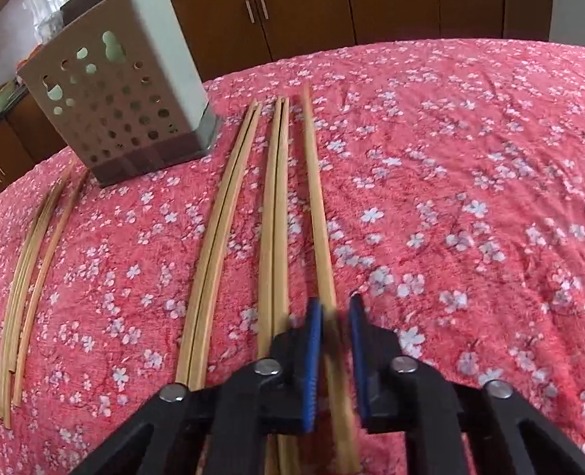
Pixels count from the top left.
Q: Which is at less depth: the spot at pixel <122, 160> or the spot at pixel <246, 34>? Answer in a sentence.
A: Of the spot at pixel <122, 160> and the spot at pixel <246, 34>, the shallower in depth is the spot at pixel <122, 160>.
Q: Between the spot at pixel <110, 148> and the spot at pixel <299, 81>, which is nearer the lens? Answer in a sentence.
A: Of the spot at pixel <299, 81> and the spot at pixel <110, 148>, the lower depth value goes to the spot at pixel <110, 148>.
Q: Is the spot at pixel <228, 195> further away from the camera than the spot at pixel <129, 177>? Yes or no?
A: no
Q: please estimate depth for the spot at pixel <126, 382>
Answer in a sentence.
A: The range from the camera to the spot at pixel <126, 382> is 136 millimetres.
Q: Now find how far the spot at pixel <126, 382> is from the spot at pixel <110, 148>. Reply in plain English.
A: Straight-line distance, the spot at pixel <110, 148> to the spot at pixel <126, 382>: 186 millimetres.
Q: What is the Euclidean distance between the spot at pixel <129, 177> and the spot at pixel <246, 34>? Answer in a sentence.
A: As the crow flies, the spot at pixel <129, 177> to the spot at pixel <246, 34> is 1185 millimetres.
